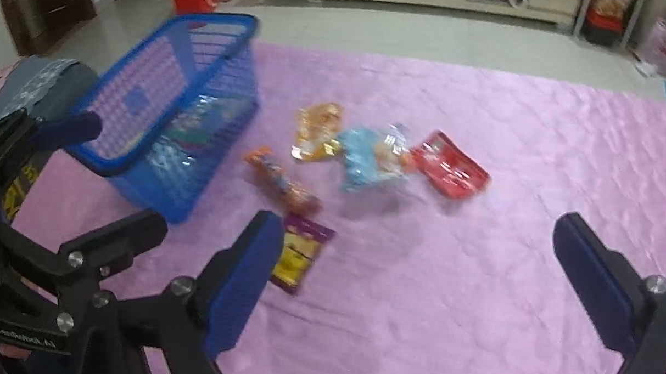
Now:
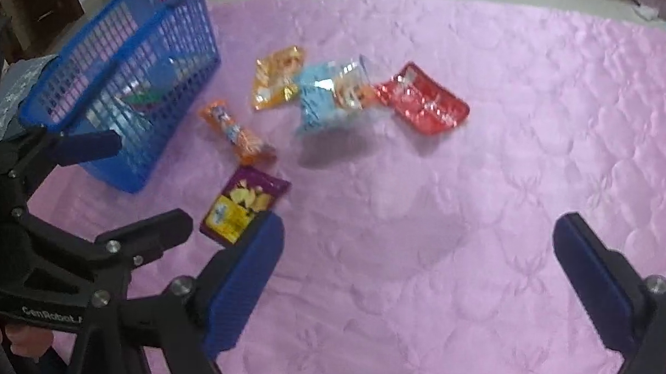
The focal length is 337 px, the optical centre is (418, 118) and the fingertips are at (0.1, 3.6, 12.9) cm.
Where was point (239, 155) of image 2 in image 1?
[289, 204]
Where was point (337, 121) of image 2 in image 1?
[378, 182]
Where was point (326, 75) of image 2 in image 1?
[369, 140]
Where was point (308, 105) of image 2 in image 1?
[353, 165]
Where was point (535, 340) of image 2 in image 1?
[535, 366]
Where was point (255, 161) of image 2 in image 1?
[304, 211]
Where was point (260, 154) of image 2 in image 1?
[308, 204]
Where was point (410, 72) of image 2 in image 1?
[438, 140]
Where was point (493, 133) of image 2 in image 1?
[508, 199]
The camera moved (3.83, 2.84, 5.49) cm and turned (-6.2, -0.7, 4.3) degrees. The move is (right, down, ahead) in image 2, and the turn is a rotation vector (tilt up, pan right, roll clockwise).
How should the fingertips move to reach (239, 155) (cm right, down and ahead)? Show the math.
Match in image 1: (289, 204)
Lens distortion: too large to triangulate
Depth by eye ≈ 27.6 cm
Right of the camera ≈ -16.3 cm
Down from the camera ≈ 3.4 cm
From the fingertips = (right, down, depth) - fingertips = (-16.3, 3.4, 27.6) - (0.1, 3.6, 12.9) = (-16.4, -0.2, 14.7) cm
Between the fingers? no
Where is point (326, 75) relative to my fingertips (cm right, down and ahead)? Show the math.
Match in image 1: (369, 140)
Lens distortion: small
With the camera's turn undone = (369, 140) rotated by (6.2, 0.7, -4.3) degrees = (374, 107)
Disparity in x = 374 - 326 = 48 px
Pixels from centre = 374 - 418 = -44 px
Depth = (focal length · move right - pixels from centre · move ahead) / disparity = (337 · 3.83 - (-44) · 5.49) / 48 = (1290.71 - (-241.56)) / 48 = 1532.27 / 48 = 31.9 cm
Right of the camera ≈ -8.9 cm
Down from the camera ≈ -4.2 cm
From the fingertips = (right, down, depth) - fingertips = (-8.9, -4.2, 31.9) - (0.1, 3.6, 12.9) = (-9.0, -7.8, 19.0) cm
Between the fingers? no
